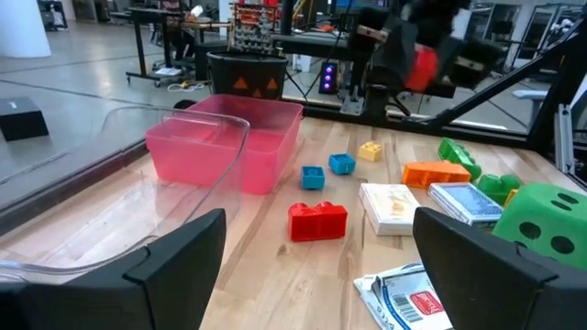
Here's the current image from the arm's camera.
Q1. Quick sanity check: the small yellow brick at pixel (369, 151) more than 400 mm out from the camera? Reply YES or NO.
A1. YES.

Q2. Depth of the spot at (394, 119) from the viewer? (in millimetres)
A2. The camera is 718 mm from the spot at (394, 119).

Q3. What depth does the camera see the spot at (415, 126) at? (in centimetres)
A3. It's 70.1 cm away.

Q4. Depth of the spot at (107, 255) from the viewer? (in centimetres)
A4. The spot at (107, 255) sits about 28.8 cm away.

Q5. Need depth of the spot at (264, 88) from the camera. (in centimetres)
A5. 61.5 cm or so.

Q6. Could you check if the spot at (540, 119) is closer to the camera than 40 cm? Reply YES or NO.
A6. NO.

